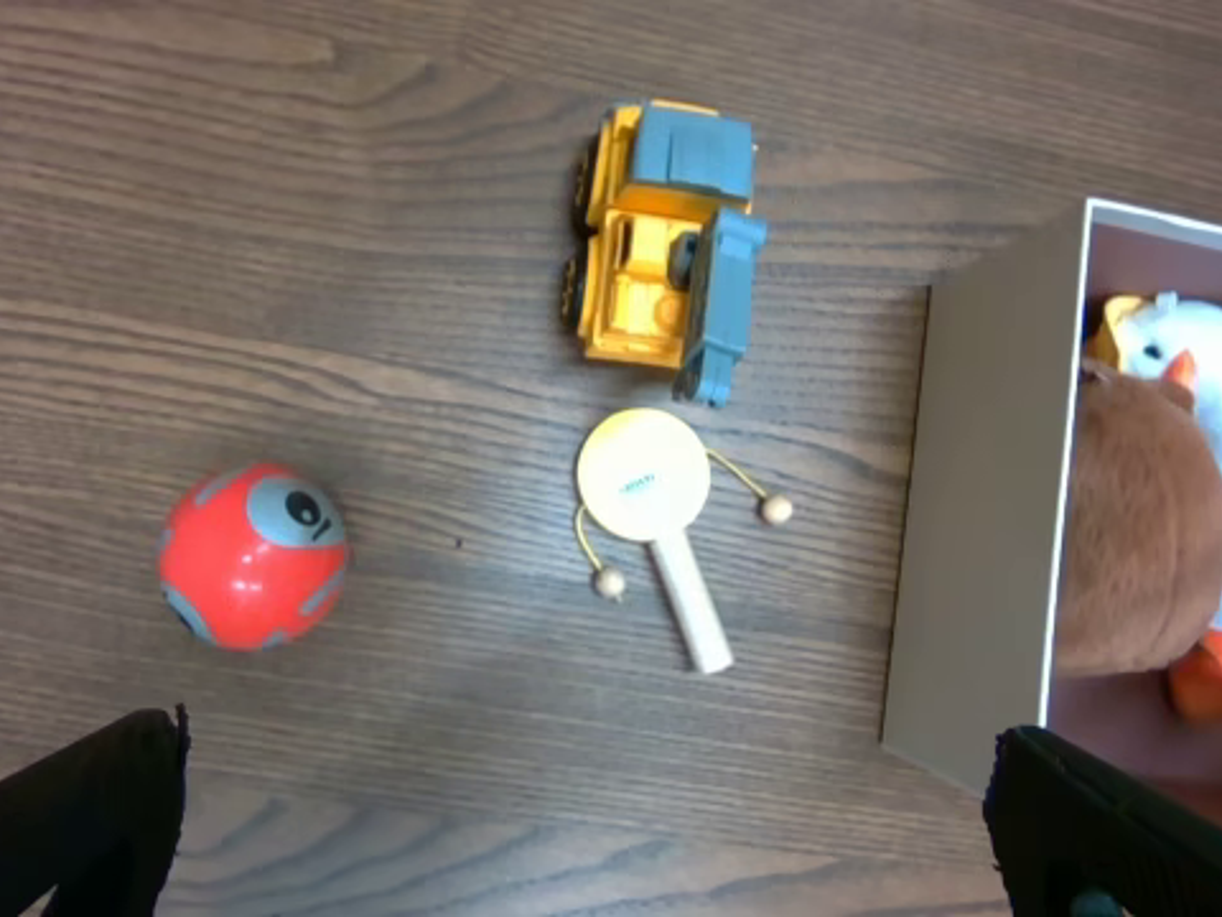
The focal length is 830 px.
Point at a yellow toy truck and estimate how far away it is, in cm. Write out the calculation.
Position in the image: (658, 271)
Endpoints: (644, 363), (689, 104)
Size in pixels = √((689 − 644)² + (363 − 104)²) = 263 px
True size ≈ 8.6 cm
Depth = focal length × true size / size in pixels = 830 × 8.6 / 263 = 27.1 cm
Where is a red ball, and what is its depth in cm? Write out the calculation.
Position in the image: (250, 548)
Endpoints: (225, 475), (281, 642)
Size in pixels = √((281 − 225)² + (642 − 475)²) = 176 px
True size ≈ 5.5 cm
Depth = focal length × true size / size in pixels = 830 × 5.5 / 176 = 25.9 cm
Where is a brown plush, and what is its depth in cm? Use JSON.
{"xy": [1144, 518], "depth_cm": 25.8}
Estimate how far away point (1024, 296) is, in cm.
27.6
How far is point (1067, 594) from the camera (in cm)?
26.9
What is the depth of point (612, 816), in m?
0.311
